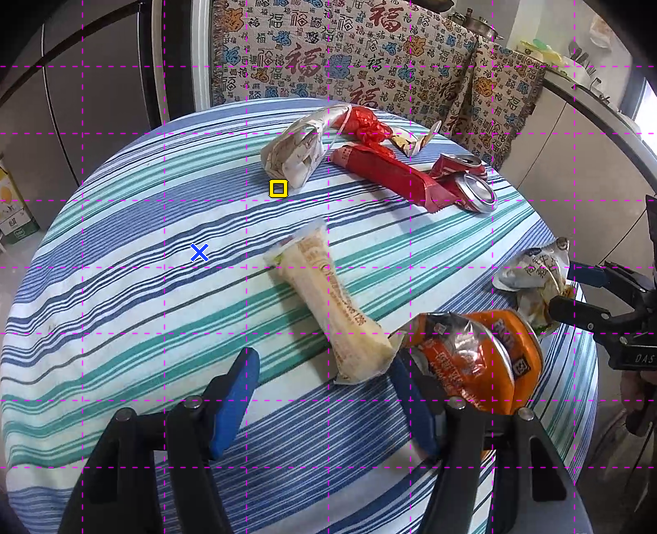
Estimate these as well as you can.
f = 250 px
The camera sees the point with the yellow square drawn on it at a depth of 19.8cm.
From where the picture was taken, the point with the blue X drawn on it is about 14.6cm away.
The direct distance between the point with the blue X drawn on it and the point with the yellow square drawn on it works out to 8.6cm.
